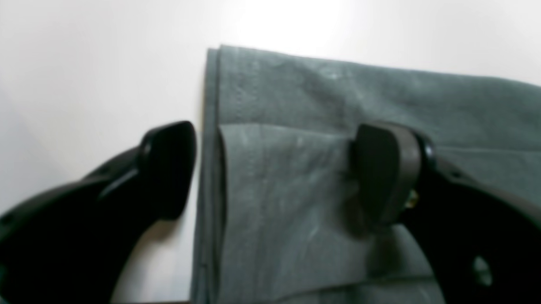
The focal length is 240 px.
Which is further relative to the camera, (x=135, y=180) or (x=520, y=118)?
(x=520, y=118)

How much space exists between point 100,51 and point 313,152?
10.9cm

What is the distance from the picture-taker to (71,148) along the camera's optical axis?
115 millimetres

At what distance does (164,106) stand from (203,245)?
6.9cm

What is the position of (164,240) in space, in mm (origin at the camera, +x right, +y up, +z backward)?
(-53, -44, -122)

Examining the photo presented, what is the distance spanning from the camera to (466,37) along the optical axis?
5.13 inches

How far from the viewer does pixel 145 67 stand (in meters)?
0.116

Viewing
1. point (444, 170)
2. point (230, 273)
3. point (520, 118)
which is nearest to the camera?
point (444, 170)

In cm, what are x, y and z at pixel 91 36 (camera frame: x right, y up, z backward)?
(-8.3, 5.4, -11.4)

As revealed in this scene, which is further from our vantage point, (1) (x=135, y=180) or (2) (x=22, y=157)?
(2) (x=22, y=157)

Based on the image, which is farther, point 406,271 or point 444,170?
point 406,271

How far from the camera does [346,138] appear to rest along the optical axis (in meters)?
0.100

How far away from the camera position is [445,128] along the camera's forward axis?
108 millimetres

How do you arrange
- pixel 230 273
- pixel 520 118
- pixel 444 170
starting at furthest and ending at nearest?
1. pixel 520 118
2. pixel 230 273
3. pixel 444 170

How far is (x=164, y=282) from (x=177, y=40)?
121 mm

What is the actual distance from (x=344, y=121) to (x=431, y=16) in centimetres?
8.8

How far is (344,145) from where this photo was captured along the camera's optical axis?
0.100m

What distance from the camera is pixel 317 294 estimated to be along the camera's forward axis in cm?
9.5

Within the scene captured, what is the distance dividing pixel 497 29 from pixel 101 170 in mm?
204

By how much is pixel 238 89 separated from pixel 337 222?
67 millimetres

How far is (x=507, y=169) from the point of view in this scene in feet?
0.358

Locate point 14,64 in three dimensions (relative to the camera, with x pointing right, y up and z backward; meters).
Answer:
(-0.117, 0.040, -0.111)

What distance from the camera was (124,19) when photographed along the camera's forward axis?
4.50 inches
